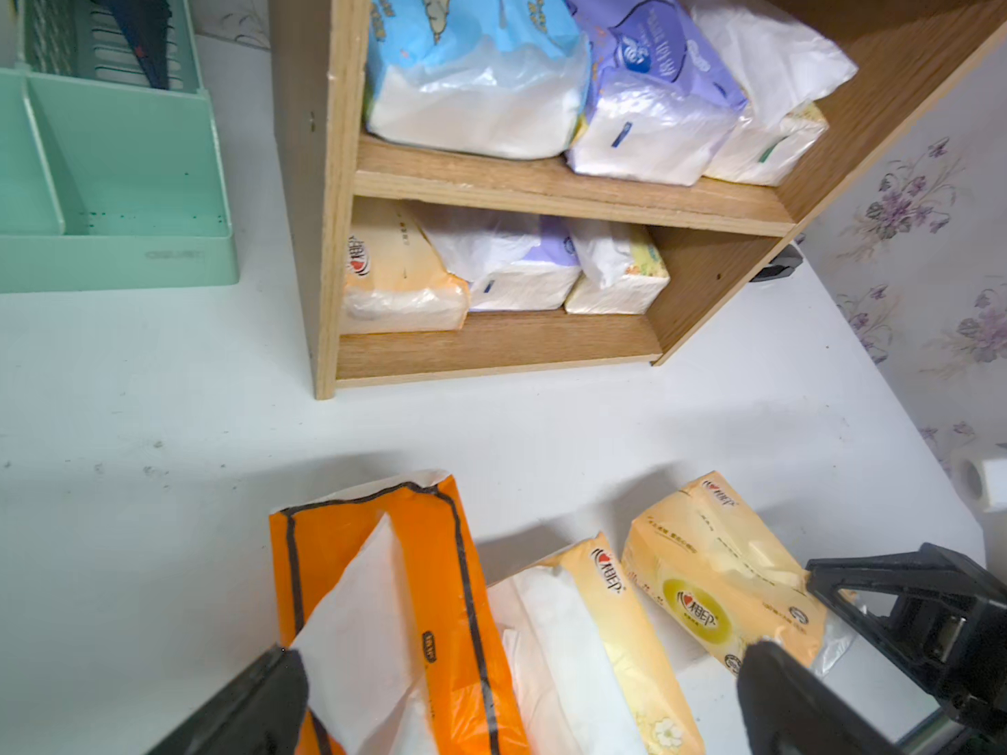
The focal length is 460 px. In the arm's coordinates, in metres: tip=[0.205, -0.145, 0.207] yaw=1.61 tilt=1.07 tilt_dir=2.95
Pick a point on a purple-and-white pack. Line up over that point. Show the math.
Purple-and-white pack: at (667, 100)
Where the gripper would land: (411, 689)
Gap right in the picture ≈ 0.068 m
Gap up in the picture ≈ 0.230 m
Picture right, in the arm's axes = (cos(yaw), sin(yaw)) = (cos(1.61), sin(1.61)) = (-0.039, 0.999)
Picture up, in the arm's axes = (-sin(yaw), cos(yaw)) = (-0.999, -0.039)
Move = gap right · picture right + gap up · picture up = 0.068 · (-0.039, 0.999) + 0.230 · (-0.999, -0.039) = (-0.232, 0.059) m
Goal = tip + move = (0.205, -0.145) + (-0.232, 0.059) = (-0.027, -0.086) m
Distance to move = √((-0.232)² + 0.059²) = 0.239 m
Lined up to begin with (within 0.02 m)? 0.239 ≥ 0.02, so no
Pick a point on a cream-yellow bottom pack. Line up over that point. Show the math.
Cream-yellow bottom pack: at (704, 557)
Where the gripper would land: (411, 689)
Gap right in the picture ≈ 0.183 m
Gap up in the picture ≈ 0.072 m
Picture right, in the arm's axes = (cos(yaw), sin(yaw)) = (cos(1.61), sin(1.61)) = (-0.039, 0.999)
Picture up, in the arm's axes = (-sin(yaw), cos(yaw)) = (-0.999, -0.039)
Move = gap right · picture right + gap up · picture up = 0.183 · (-0.039, 0.999) + 0.072 · (-0.999, -0.039) = (-0.079, 0.180) m
Goal = tip + move = (0.205, -0.145) + (-0.079, 0.180) = (0.126, 0.035) m
Distance to move = √((-0.079)² + 0.180²) = 0.197 m
Lined up to begin with (within 0.02 m)? 0.197 ≥ 0.02, so no
